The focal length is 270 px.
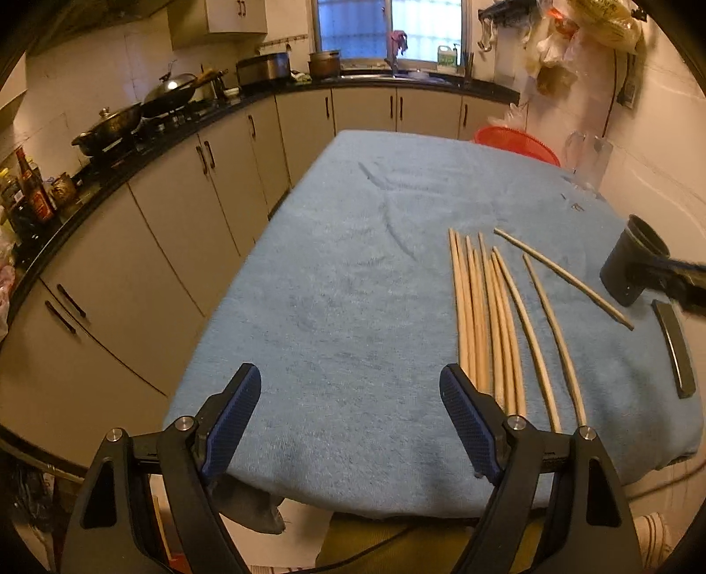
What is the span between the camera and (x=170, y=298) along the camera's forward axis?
0.836 metres

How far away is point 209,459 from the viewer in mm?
60

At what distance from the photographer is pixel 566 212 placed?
357 millimetres

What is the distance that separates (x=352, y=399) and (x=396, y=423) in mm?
37

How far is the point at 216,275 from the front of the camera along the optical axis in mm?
1122

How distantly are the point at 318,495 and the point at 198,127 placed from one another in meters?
1.162

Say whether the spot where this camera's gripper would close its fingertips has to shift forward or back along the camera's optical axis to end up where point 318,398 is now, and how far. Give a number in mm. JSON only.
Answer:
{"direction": "forward", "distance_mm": 59}

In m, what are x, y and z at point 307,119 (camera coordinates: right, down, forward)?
(-0.256, -1.054, 1.385)

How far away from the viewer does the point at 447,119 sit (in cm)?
123.1

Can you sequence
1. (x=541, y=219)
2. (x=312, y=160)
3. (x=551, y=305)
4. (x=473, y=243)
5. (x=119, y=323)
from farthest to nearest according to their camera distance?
1. (x=312, y=160)
2. (x=119, y=323)
3. (x=541, y=219)
4. (x=473, y=243)
5. (x=551, y=305)

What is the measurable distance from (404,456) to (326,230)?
0.837 feet

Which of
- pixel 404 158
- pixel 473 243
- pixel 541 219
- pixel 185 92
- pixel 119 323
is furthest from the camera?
pixel 185 92

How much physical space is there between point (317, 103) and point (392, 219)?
1.422 meters

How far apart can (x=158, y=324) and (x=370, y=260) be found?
2.839ft

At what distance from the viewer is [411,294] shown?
0.823ft

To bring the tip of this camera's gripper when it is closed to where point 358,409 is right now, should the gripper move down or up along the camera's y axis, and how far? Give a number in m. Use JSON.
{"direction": "down", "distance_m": 0.049}

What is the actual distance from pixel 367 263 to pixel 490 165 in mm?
405

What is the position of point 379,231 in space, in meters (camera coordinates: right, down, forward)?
(0.035, -0.073, 0.314)

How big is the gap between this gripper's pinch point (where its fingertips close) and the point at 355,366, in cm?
7.9

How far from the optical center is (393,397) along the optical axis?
0.187 meters

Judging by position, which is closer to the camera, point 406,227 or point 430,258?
point 430,258

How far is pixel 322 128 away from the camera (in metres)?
1.422

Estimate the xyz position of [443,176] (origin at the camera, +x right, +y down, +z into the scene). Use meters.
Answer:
(0.161, -0.201, 0.415)

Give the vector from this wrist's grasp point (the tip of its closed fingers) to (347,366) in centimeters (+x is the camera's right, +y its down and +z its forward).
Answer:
(-0.1, 2.2, 7.6)

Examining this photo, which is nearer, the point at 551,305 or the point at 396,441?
the point at 396,441

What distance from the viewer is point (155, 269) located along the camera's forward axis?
29.42 inches
